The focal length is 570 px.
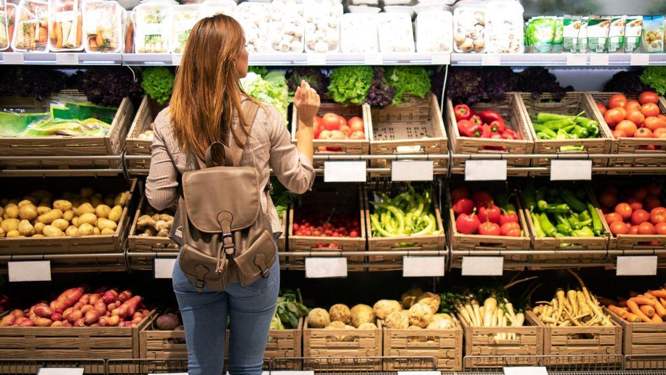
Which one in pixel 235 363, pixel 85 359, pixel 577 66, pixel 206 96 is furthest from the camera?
pixel 577 66

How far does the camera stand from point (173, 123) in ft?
6.42

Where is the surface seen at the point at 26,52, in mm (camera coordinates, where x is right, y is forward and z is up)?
(-1680, 3141, 740)

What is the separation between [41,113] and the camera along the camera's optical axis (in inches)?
140

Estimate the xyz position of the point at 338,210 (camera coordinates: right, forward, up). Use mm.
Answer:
(36, 3861, -154)

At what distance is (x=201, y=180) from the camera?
1.93 m

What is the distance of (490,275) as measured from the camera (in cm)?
356

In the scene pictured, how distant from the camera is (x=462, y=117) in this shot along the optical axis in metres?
3.45

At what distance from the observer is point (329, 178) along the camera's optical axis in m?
3.16

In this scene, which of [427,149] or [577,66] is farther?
[577,66]

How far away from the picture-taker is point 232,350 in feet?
7.39

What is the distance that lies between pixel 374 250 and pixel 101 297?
1668 millimetres

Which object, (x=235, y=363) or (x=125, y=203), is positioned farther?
(x=125, y=203)

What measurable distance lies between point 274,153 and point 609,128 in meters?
2.27

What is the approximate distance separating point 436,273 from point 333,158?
875mm

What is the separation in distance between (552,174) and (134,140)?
2.33 meters

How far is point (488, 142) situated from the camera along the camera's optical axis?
3176mm

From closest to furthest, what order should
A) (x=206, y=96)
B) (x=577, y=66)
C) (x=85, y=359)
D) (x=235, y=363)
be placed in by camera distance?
(x=206, y=96) → (x=235, y=363) → (x=85, y=359) → (x=577, y=66)

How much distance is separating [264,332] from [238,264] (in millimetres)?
413

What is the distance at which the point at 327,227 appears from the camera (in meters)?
3.47

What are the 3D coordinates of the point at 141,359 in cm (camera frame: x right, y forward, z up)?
(-104, 312, -94)

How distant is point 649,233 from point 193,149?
2.74 meters

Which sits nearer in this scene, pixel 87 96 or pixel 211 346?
pixel 211 346
